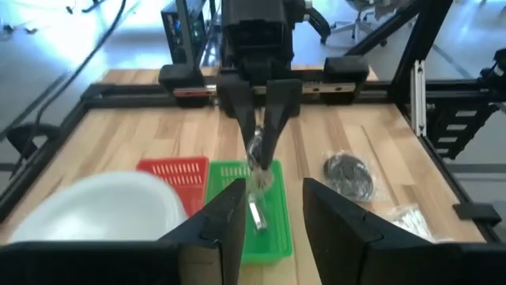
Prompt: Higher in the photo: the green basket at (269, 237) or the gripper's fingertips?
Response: the gripper's fingertips

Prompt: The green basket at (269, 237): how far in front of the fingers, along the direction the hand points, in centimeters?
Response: 20.4

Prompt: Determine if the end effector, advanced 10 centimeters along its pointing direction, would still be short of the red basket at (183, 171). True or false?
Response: true

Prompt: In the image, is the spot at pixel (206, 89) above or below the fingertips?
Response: above

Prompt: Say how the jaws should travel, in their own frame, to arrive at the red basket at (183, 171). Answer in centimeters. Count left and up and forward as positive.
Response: (12.6, -12.7, 27.9)

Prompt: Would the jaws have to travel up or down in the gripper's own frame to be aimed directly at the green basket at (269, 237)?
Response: down

